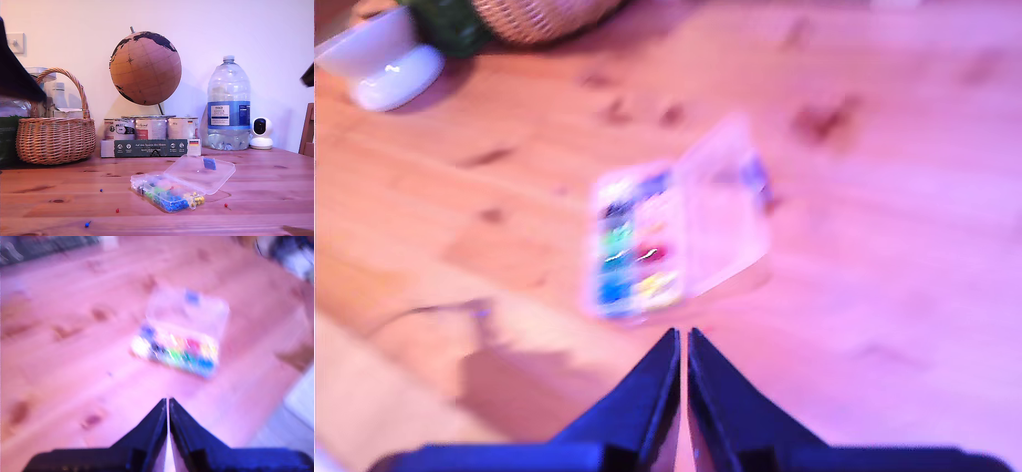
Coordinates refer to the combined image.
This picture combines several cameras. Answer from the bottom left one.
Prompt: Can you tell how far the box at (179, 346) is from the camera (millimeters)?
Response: 342

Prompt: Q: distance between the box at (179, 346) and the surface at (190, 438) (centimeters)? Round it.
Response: 26

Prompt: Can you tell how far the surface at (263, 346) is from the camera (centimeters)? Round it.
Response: 38

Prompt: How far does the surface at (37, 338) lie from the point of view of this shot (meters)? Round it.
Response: 0.32

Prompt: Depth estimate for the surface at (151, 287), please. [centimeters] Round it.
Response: 44

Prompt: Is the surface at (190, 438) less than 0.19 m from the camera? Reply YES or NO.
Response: YES.

